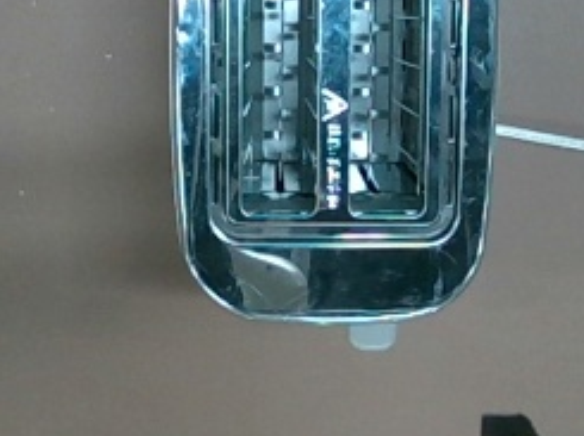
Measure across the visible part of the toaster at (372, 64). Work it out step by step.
Physical size ≈ 15.5 cm
Edge pixels: (172, 64), (496, 64)
Apparent size = 496 − 172 = 324 px
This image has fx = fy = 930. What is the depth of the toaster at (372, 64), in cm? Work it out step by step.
Distance = focal length × physical size / apparent size = 930 × 15.5 / 324 = 44.5 cm
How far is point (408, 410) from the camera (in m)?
0.644
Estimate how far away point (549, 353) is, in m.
0.639
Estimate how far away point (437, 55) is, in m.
0.446
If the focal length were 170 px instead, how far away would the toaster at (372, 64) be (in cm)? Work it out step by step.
Distance = focal length × physical size / apparent size = 170 × 15.5 / 324 = 8.1 cm
